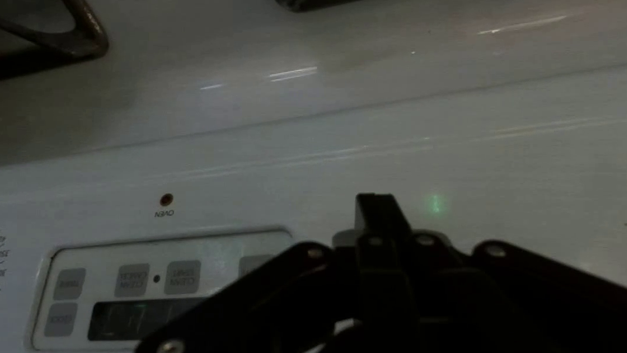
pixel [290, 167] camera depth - 21.7cm.
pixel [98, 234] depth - 23.2cm.
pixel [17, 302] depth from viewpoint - 22.8cm.
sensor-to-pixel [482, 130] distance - 19.8cm.
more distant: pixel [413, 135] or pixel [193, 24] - Pixel [193, 24].
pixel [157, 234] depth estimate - 22.2cm.
